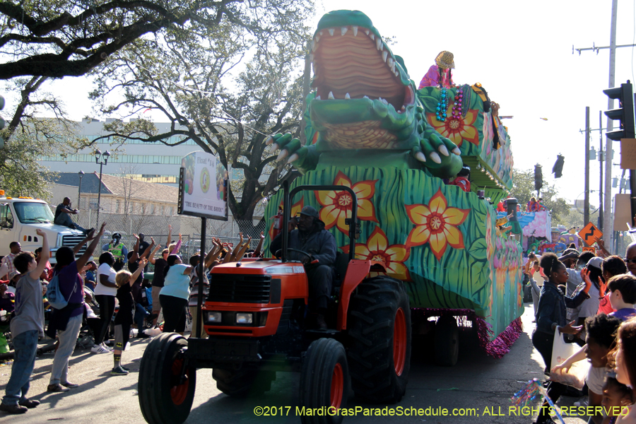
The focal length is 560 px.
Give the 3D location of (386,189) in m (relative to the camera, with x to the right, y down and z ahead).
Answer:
(0.87, -0.29, 7.05)

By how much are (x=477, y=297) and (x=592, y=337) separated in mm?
3446

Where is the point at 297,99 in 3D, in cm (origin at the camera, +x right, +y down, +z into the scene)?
(-98, -525, 2619)

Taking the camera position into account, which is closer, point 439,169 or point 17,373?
point 17,373

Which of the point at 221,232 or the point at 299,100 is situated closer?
the point at 299,100

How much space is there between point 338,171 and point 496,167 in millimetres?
4653

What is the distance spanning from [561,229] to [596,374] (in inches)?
1014

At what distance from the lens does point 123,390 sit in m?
6.49

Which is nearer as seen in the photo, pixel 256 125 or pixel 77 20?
pixel 77 20

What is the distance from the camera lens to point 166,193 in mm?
53781

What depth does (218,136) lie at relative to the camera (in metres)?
26.2

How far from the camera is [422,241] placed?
6.88 meters

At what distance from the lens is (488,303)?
23.8ft

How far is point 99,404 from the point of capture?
5.83 m

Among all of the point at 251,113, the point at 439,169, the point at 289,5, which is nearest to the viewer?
the point at 439,169

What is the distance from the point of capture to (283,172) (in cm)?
3244

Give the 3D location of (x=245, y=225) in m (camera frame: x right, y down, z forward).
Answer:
(-3.29, 0.63, 25.39)

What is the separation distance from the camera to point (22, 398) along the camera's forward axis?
568 centimetres

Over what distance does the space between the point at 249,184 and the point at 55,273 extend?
20773mm

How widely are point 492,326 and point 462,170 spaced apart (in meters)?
2.39

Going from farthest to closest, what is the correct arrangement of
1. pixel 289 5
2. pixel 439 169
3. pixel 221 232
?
pixel 221 232 > pixel 289 5 > pixel 439 169

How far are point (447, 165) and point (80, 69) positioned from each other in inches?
311

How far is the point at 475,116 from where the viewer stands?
29.6 feet
